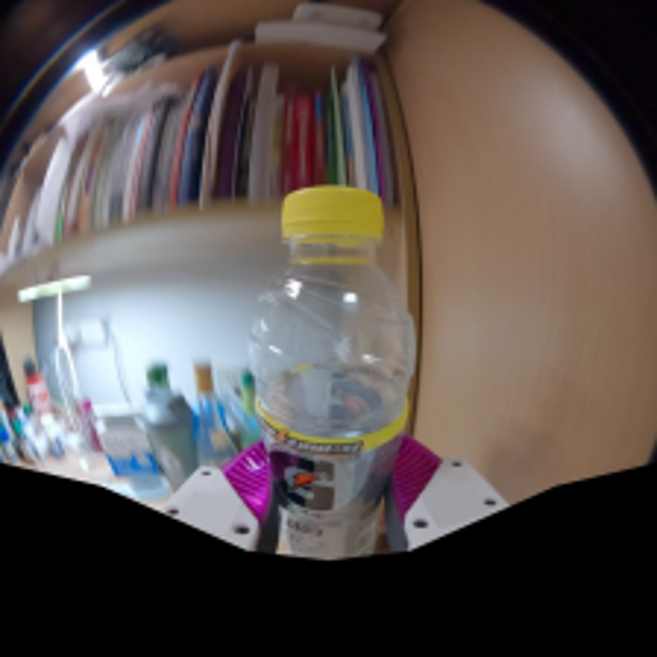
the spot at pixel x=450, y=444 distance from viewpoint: 23.2cm
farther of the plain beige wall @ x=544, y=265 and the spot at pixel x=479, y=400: the spot at pixel x=479, y=400
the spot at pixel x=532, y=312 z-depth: 14.2cm
